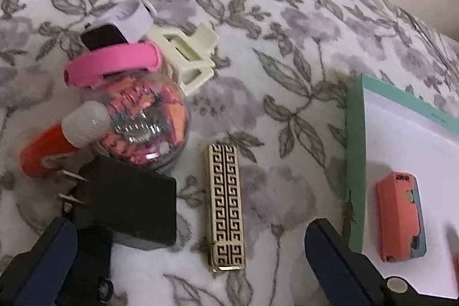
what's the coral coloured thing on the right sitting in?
a white tray with a green rim
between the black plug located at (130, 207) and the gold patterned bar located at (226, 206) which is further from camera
The gold patterned bar.
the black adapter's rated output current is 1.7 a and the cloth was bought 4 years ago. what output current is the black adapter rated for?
it's rated for 1.7 a.
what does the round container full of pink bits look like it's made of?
it looks like clear plastic.
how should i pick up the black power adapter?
by its body, not the metal prongs
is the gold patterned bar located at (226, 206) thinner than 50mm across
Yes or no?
yes
